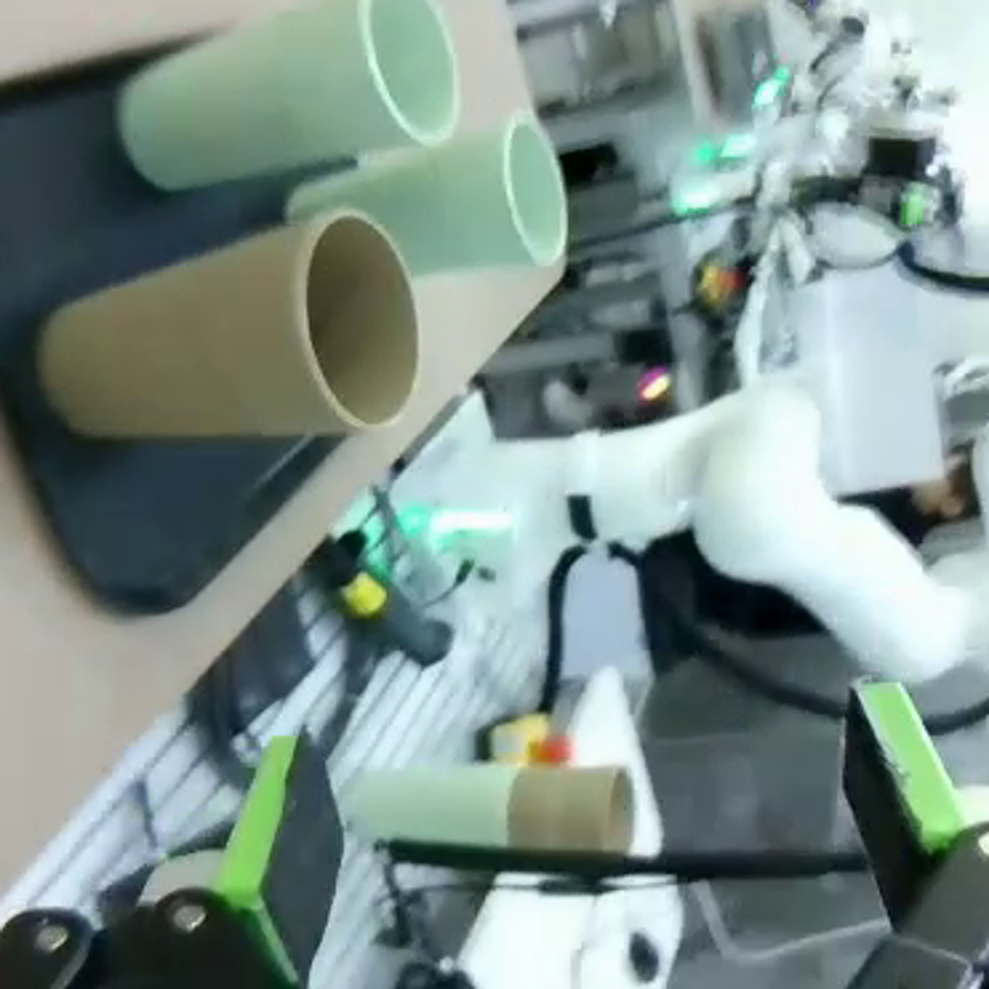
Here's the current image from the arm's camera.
Input: Can I get the width of the tan-brown cup at pixel (281,331)? [mm] Spell it out.
Output: seventy-one millimetres
Input: Seen from the camera, which is farther off, the green cup at pixel (345,73) or the tan-brown cup at pixel (281,331)?
Output: the green cup
